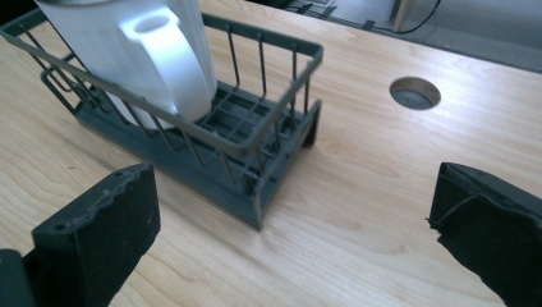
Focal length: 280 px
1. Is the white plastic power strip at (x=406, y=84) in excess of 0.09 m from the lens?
not in this picture
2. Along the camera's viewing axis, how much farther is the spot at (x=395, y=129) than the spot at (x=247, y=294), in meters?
roughly 0.069 m
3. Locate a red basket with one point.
not in frame
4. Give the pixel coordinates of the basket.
(x=256, y=137)
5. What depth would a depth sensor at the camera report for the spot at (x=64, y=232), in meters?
roughly 0.054 m
